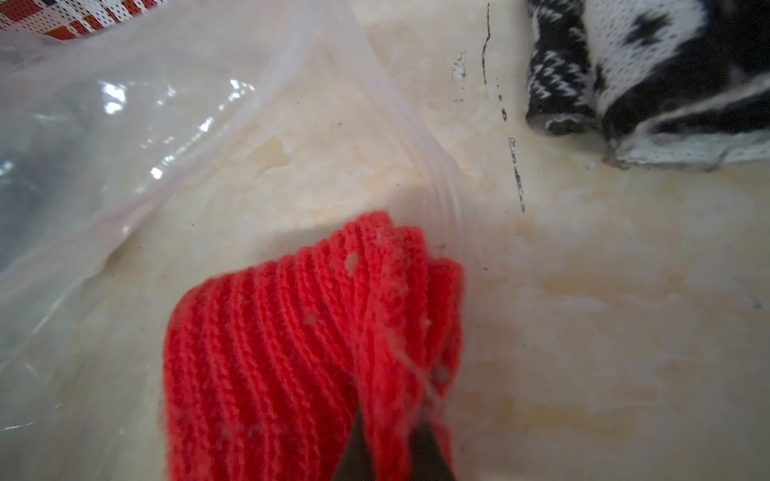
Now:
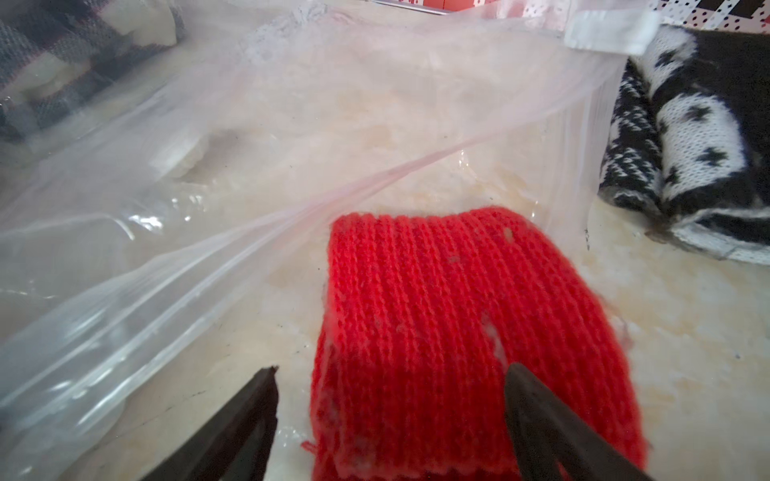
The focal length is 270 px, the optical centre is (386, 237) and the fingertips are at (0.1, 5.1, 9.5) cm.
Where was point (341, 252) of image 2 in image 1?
[174, 351]
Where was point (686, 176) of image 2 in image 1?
[614, 74]
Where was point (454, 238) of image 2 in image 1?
[312, 283]
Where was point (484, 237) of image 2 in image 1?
[339, 272]
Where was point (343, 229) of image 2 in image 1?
[179, 317]
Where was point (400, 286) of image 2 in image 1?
[254, 373]
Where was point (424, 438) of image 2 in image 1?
out of view
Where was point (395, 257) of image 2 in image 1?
[244, 337]
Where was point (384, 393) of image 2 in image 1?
out of view
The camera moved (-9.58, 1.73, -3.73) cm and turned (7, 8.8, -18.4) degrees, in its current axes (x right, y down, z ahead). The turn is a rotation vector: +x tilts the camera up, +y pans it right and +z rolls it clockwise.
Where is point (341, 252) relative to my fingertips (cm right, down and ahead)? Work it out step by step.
Match in image 1: (174, 351)
Lens distortion: small
Corrected for the turn = (174, 351) rotated by (-7, -8.8, 18.4) degrees = (45, 316)
Disparity in x = 45 − 341 = -296 px
Pixels from centre = 45 − 386 = -341 px
Depth = (focal length × move right − pixels from centre × move ahead) ÷ disparity = (270 × (-9.58) − (-341) × (-3.73)) ÷ (-296) = (-2586.6 − 1271.93) ÷ (-296) = -3858.53 ÷ (-296) = 13.0 cm
Right of the camera = (x − centre x) × depth ÷ focal length = (341 − 386) × 13.0 ÷ 270 = -2.2 cm
Down from the camera = (y − centre y) × depth ÷ focal length = (252 − 237) × 13.0 ÷ 270 = 0.7 cm
Offset = (right, down, depth) − fingertips = (-2.2, 0.7, 13.0) − (0.1, 5.1, 9.5) = (-2.3, -4.4, 3.5) cm
Between the fingers? no
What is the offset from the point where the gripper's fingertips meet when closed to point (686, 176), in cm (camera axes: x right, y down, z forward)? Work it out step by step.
Match in image 1: (614, 74)
Lens distortion: small
Corrected for the turn = (614, 74) rotated by (-7, -8.8, 18.4) degrees = (571, 191)
Disparity in x = 571 − 686 = -115 px
Pixels from centre = 571 − 386 = 185 px
Depth = (focal length × move right − pixels from centre × move ahead) ÷ disparity = (270 × (-9.58) − 185 × (-3.73)) ÷ (-115) = (-2586.6 − (-690.05)) ÷ (-115) = -1896.55 ÷ (-115) = 16.5 cm
Right of the camera ≈ 18.4 cm
Down from the camera ≈ -3.5 cm
Offset = (right, down, depth) − fingertips = (18.4, -3.5, 16.5) − (0.1, 5.1, 9.5) = (18.3, -8.6, 7.0) cm
Between the fingers? no
